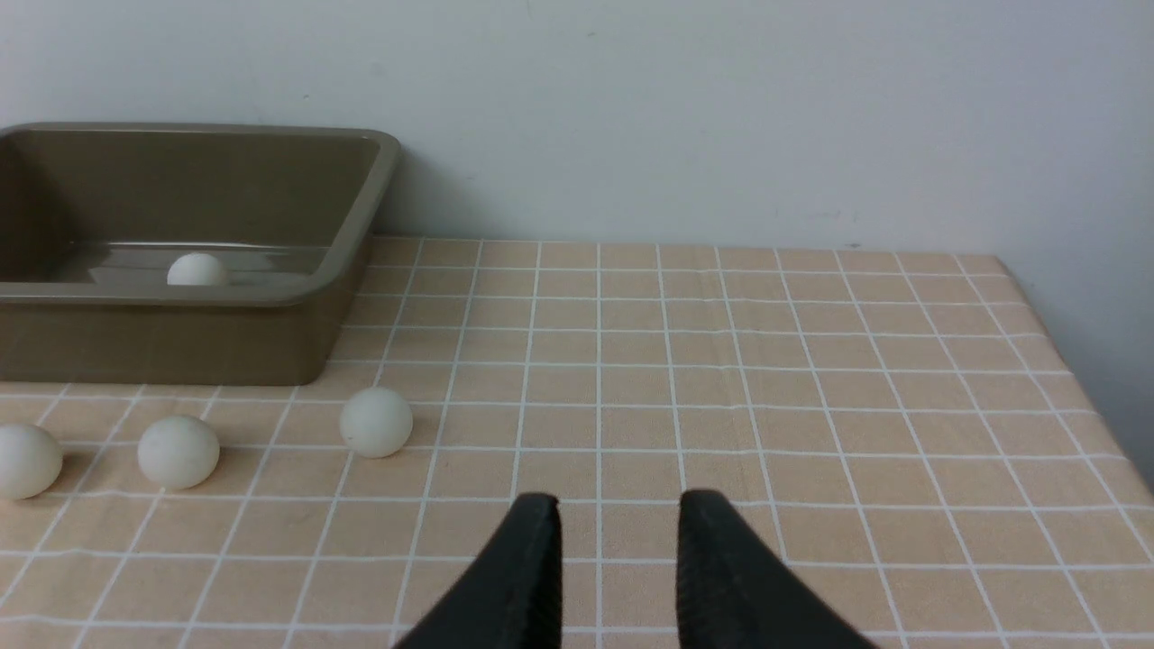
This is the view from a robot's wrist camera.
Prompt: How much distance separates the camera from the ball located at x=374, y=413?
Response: 45.9 centimetres

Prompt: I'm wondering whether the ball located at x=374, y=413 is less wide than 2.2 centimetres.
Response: nope

